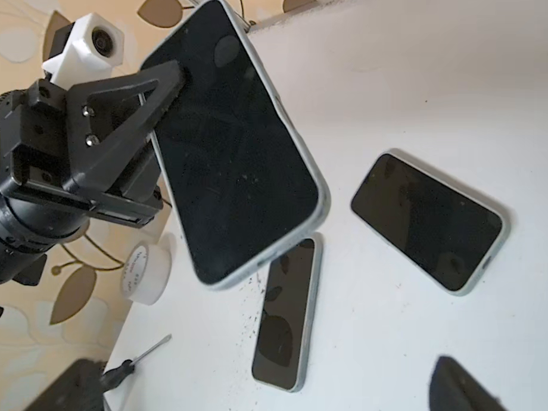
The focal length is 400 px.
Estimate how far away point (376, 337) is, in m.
0.363
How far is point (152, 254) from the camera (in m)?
0.684
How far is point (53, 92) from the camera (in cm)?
24.4
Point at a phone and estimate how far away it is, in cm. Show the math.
Location: (429, 223)
Endpoints: (367, 174), (489, 259)
Apparent size = sqrt((489 - 367)^2 + (259 - 174)^2) = 149 px
Real size ≈ 14.5 cm
Distance = focal length * real size / apparent size = 400 * 14.5 / 149 = 38.9 cm
